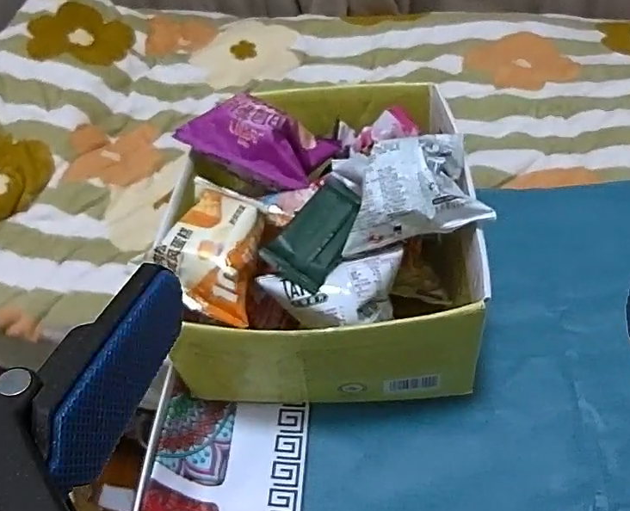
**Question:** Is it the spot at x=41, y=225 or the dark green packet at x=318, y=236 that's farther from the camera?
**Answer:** the spot at x=41, y=225

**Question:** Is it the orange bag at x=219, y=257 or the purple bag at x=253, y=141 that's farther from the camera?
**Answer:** the purple bag

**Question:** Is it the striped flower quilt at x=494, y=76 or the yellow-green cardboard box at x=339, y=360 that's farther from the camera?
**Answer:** the striped flower quilt

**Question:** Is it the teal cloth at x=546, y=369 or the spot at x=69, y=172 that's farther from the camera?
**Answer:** the spot at x=69, y=172

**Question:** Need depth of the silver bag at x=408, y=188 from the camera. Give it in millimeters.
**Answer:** 404 mm

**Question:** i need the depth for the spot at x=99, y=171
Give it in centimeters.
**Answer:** 102.0 cm

